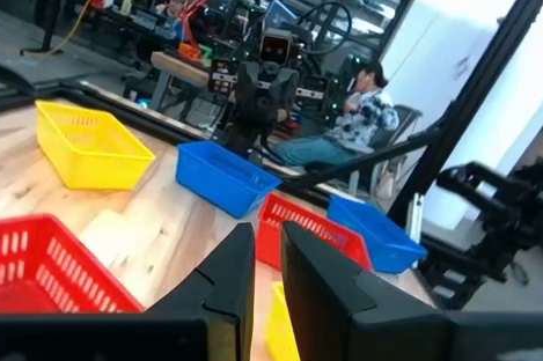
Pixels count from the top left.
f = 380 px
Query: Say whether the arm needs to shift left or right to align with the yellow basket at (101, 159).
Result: left
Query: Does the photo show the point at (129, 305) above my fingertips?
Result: no
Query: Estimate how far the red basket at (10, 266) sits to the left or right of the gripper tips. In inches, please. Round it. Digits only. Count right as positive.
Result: -7
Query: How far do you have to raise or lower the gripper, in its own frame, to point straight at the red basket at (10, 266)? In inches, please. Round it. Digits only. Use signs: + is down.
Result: 4
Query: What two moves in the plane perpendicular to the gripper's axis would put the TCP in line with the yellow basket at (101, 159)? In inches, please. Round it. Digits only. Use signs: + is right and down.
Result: -7, 3
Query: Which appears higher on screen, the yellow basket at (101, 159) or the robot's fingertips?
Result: the yellow basket at (101, 159)
